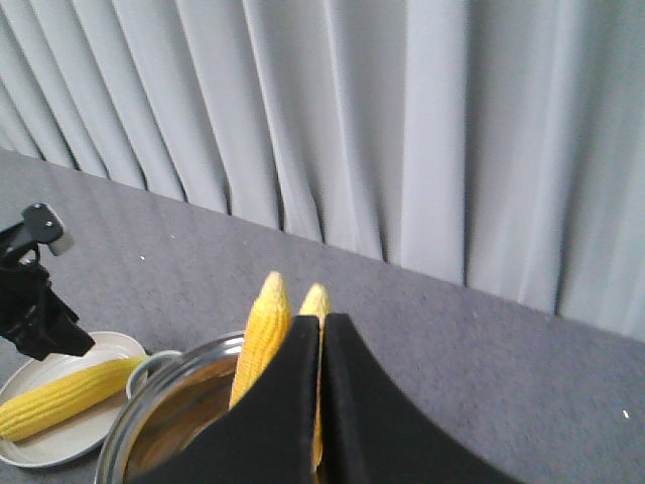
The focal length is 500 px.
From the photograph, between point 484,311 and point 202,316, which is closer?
point 484,311

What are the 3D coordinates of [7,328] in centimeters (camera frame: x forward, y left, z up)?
(49.5, 31.0, -10.0)

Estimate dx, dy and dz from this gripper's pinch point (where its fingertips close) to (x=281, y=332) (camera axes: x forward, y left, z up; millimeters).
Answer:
(355, 39, -70)

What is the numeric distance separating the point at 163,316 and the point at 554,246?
1.846 ft

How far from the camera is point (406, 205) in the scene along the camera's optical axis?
719 mm

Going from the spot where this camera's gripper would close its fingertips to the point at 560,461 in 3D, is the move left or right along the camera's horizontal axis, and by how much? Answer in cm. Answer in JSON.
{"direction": "right", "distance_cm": 24.7}

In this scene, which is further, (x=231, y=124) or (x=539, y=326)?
(x=231, y=124)

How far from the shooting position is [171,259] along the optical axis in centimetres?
88.9

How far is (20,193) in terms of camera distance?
1172 mm

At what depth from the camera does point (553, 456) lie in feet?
1.72

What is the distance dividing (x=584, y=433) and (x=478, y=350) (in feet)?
0.49

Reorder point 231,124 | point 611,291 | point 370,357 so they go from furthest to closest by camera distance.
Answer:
point 231,124 → point 611,291 → point 370,357

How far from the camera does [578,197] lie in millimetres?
581

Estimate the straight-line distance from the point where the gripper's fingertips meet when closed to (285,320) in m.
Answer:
0.37

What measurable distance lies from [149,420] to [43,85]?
35.49 inches

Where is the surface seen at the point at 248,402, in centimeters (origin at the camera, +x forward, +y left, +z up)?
(7.8, 1.1, -2.7)

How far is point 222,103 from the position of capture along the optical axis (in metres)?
0.80

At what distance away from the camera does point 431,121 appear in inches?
24.29

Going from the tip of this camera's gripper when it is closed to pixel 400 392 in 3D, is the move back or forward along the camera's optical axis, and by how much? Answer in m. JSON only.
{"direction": "back", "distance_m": 0.037}

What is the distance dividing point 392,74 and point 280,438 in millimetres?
615

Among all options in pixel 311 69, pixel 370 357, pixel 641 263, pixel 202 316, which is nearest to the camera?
pixel 370 357

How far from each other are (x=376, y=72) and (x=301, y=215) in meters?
0.30

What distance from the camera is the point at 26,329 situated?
1.641 feet

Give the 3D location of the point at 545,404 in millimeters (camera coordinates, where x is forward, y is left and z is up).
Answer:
(576, -256, -204)

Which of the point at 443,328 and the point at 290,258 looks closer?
the point at 443,328

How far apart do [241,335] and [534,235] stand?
0.38 m

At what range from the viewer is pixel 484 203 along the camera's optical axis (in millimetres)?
664
